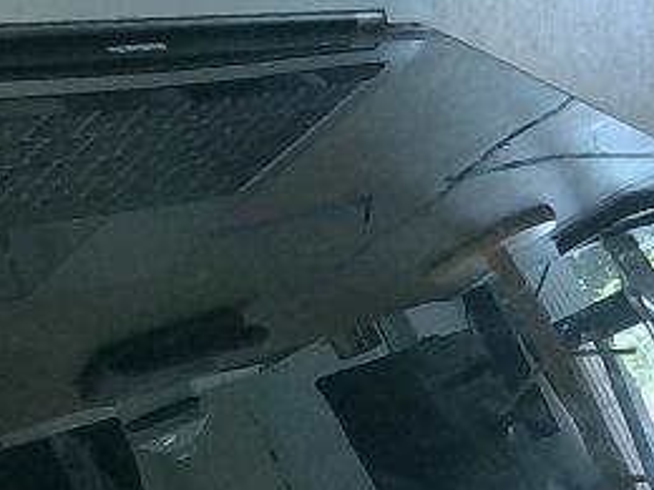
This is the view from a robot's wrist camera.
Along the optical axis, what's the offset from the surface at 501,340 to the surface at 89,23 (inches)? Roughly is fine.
4

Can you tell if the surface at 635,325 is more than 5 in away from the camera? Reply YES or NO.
YES

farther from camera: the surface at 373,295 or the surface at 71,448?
surface at 373,295

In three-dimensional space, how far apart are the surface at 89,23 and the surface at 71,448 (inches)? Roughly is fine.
8

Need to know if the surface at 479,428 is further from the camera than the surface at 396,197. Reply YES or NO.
NO

